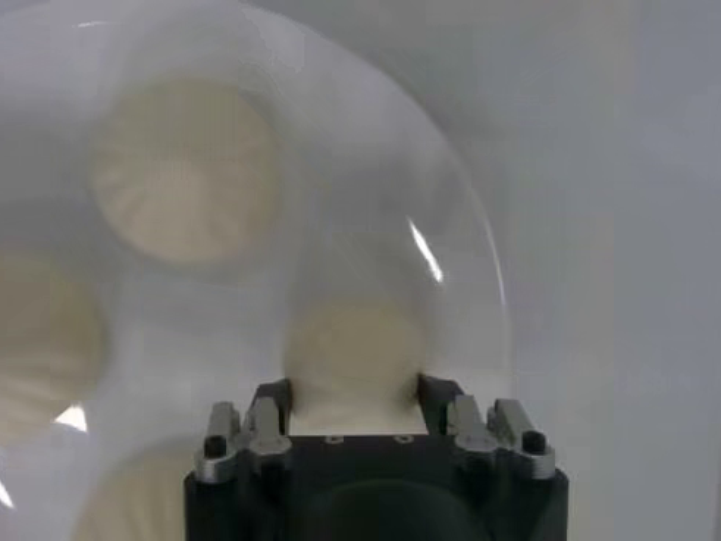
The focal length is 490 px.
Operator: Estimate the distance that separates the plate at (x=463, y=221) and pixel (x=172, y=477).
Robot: ~19.0 centimetres
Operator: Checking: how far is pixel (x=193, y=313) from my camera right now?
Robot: ~22.9 centimetres
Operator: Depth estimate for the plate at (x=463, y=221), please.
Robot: ~25.1 centimetres
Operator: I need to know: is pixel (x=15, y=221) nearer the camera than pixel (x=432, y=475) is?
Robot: no
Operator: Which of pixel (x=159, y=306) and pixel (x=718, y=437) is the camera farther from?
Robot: pixel (x=718, y=437)
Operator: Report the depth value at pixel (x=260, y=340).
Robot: ~24.0 centimetres
